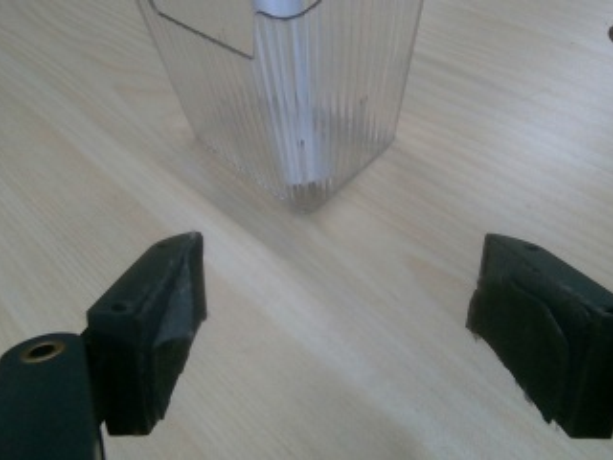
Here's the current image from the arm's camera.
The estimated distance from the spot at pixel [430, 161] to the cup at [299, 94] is 11.0 cm.
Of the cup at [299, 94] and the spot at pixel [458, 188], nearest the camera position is the cup at [299, 94].
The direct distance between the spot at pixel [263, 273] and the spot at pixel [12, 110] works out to 22.9 cm.
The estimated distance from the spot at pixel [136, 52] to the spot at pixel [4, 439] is 32.9 cm.
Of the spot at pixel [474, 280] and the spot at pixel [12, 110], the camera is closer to the spot at pixel [474, 280].
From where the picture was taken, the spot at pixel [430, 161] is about 23.6 cm away.
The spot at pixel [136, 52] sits 31.8 cm from the camera.
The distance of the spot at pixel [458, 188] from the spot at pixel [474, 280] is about 5.6 cm.
